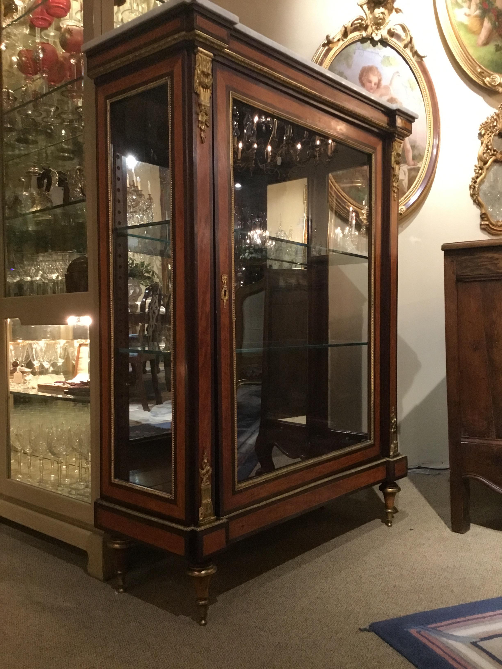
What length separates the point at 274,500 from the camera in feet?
5.78

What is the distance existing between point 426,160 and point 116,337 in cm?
204

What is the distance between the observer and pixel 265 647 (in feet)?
4.79

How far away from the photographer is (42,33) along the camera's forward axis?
7.34 feet

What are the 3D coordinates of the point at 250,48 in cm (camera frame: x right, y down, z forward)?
(0, -83, 167)

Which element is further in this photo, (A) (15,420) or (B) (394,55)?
(B) (394,55)

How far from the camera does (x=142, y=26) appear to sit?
62.2 inches

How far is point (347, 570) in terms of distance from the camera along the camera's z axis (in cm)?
190

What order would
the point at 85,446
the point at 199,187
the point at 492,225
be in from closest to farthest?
the point at 199,187, the point at 85,446, the point at 492,225

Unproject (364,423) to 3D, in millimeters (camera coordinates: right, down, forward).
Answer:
(448, 349, 2250)

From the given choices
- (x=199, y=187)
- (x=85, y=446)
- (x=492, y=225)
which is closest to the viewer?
(x=199, y=187)

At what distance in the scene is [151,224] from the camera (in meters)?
1.69

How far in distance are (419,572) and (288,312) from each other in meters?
0.98

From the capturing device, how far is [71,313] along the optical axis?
76.7 inches

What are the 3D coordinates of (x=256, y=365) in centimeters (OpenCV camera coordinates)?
(2, 10, 188)

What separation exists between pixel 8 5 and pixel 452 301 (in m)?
2.18

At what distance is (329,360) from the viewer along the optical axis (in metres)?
2.22

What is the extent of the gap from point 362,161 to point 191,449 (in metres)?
1.32

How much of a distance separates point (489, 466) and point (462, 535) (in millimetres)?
299

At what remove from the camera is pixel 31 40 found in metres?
2.30

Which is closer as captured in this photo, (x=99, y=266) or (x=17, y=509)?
(x=99, y=266)

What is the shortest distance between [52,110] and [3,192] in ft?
1.33

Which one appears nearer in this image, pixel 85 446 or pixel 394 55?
pixel 85 446
